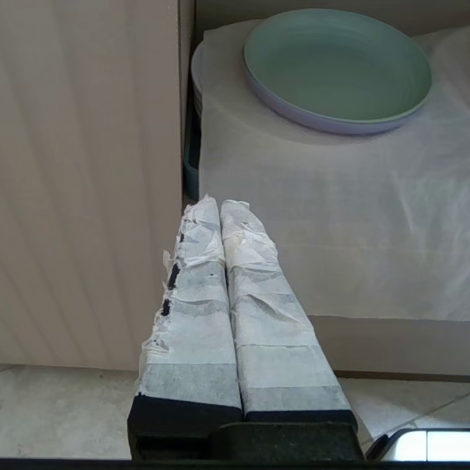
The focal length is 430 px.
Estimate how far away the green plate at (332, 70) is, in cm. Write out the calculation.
Real size ≈ 18.8 cm
Edge pixels: (243, 48), (427, 94)
Apparent size = √((427 - 243)² + (94 - 48)²) = 190 px
Depth = focal length × real size / apparent size = 430 × 18.8 / 190 = 42.5 cm
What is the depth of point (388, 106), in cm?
41.5
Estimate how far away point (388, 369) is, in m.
0.650
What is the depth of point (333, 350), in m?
0.617
